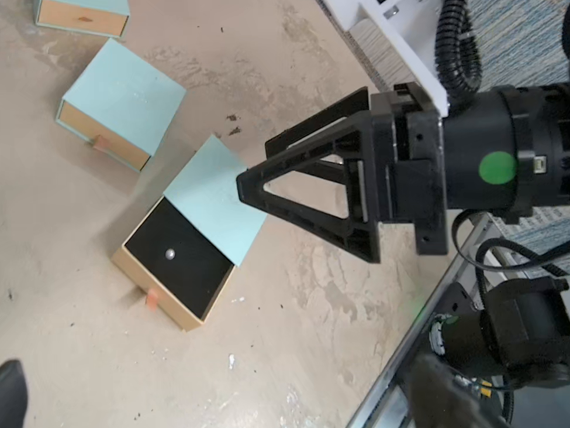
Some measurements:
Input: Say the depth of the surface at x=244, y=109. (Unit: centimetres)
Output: 48.0
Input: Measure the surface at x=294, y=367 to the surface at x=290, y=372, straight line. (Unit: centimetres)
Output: 0.6
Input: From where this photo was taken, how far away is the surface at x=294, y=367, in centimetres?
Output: 39.5
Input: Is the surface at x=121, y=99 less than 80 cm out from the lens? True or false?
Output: true
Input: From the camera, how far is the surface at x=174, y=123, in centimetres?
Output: 40.6
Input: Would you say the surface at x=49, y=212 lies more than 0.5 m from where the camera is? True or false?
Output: false
